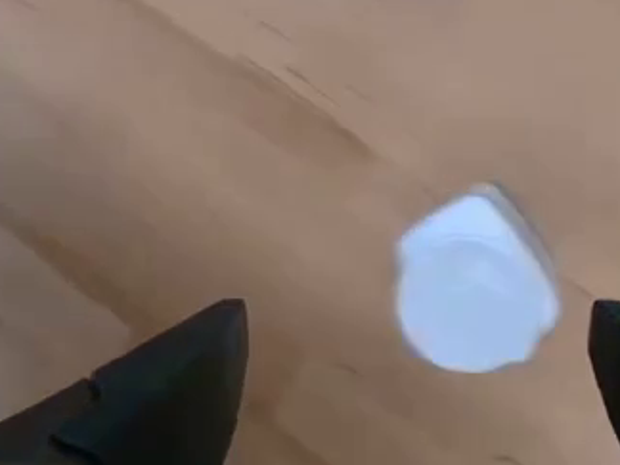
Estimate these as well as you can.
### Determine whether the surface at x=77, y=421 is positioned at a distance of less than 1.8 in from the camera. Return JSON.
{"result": false}

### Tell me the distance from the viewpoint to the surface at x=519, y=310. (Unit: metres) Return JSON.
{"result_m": 0.162}

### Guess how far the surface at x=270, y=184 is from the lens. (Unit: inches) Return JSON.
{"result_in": 10.8}

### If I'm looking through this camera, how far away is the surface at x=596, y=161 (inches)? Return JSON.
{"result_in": 8.8}

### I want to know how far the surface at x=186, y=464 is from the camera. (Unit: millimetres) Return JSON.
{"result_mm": 82}

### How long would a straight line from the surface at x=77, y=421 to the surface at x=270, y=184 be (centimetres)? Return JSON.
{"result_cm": 21.2}

